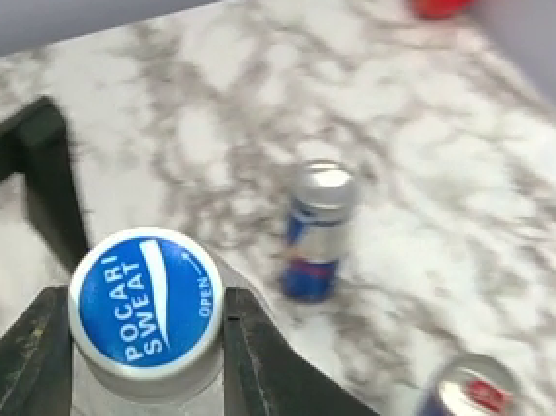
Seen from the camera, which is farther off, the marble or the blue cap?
the marble
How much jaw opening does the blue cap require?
26 millimeters
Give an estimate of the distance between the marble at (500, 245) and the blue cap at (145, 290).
627 millimeters
